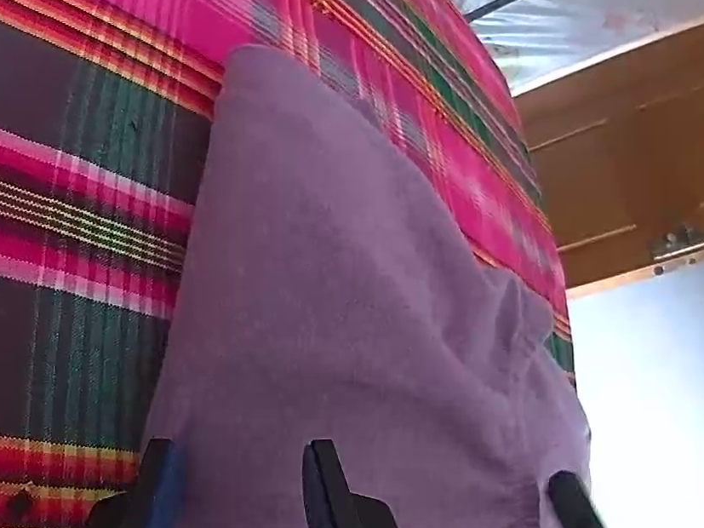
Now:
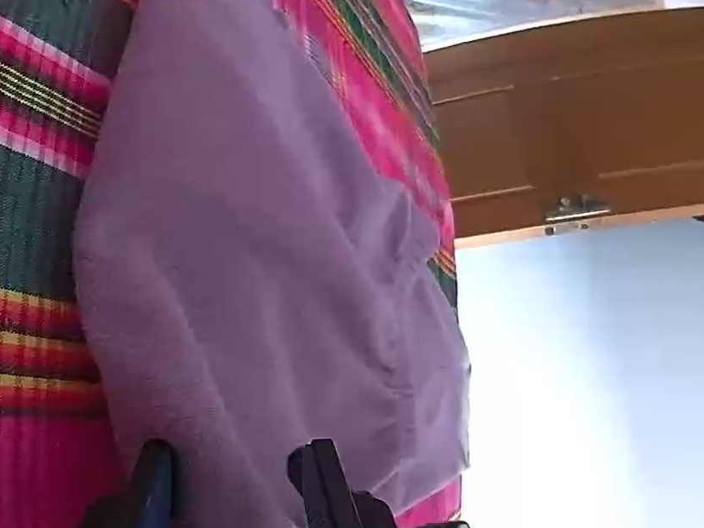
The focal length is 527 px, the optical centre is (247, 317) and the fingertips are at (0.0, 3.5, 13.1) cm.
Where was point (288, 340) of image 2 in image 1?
[392, 464]
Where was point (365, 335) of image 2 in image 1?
[477, 439]
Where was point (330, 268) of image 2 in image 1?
[432, 382]
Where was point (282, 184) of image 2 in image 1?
[376, 305]
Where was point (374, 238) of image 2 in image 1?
[484, 340]
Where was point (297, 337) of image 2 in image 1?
[402, 459]
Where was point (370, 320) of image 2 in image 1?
[482, 425]
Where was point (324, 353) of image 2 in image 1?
[430, 469]
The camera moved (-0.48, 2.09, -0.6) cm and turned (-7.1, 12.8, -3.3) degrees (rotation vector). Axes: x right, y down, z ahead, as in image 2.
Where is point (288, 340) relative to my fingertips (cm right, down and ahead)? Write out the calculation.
Match in image 1: (392, 464)
Lens distortion: too large to triangulate
Depth: about 18.3 cm
Right of the camera = (x - centre x) * depth / focal length = (288 - 247) * 18.3 / 527 = 1.4 cm
Down from the camera = (y - centre y) * depth / focal length = (340 - 317) * 18.3 / 527 = 0.8 cm
From the fingertips = (right, down, depth) - fingertips = (1.4, 0.8, 18.3) - (0.0, 3.5, 13.1) = (1.4, -2.7, 5.2) cm
Between the fingers? no
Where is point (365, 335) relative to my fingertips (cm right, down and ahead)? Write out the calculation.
Match in image 1: (477, 439)
Lens distortion: too large to triangulate
Depth: about 22.0 cm
Right of the camera = (x - centre x) * depth / focal length = (365 - 247) * 22.0 / 527 = 4.9 cm
Down from the camera = (y - centre y) * depth / focal length = (335 - 317) * 22.0 / 527 = 0.8 cm
From the fingertips = (right, down, depth) - fingertips = (4.9, 0.8, 22.0) - (0.0, 3.5, 13.1) = (4.9, -2.7, 8.9) cm
Between the fingers? no
